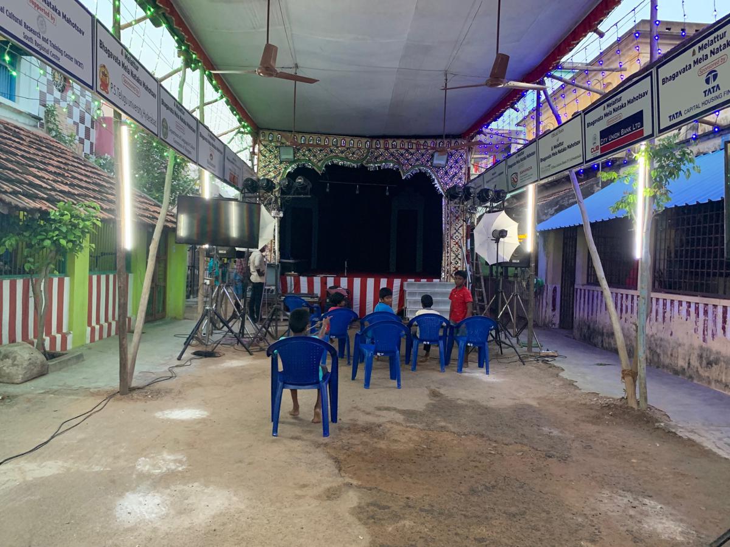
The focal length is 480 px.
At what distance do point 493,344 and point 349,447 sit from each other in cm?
537

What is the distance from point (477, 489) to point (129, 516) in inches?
77.5

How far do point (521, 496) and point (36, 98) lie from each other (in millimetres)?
10800

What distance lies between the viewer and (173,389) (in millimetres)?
5039

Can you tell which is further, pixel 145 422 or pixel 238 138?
pixel 238 138

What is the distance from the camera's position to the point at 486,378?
594 centimetres

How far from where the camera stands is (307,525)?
8.13ft

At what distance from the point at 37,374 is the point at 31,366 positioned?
0.14m

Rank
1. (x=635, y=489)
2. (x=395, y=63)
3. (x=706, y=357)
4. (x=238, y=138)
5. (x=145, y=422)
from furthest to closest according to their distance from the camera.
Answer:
(x=238, y=138) > (x=395, y=63) > (x=706, y=357) > (x=145, y=422) > (x=635, y=489)

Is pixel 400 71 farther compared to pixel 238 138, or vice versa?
pixel 238 138

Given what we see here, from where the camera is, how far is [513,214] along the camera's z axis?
31.1 feet

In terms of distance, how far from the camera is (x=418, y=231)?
1373cm

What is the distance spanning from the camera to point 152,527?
95.3 inches

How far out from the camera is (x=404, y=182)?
13039mm

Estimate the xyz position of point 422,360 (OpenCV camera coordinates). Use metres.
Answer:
(0.84, 1.26, 7.00)

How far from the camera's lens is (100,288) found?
7.79 m

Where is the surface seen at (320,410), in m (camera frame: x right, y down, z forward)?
(-0.39, 1.20, 4.21)

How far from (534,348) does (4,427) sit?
22.9 feet

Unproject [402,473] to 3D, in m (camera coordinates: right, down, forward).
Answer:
(0.24, 1.31, 3.15)

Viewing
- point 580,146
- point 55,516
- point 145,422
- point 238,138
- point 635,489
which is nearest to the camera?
point 55,516

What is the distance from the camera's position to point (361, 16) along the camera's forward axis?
5.89 metres

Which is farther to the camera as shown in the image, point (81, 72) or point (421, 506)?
point (81, 72)

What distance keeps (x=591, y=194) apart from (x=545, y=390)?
655cm
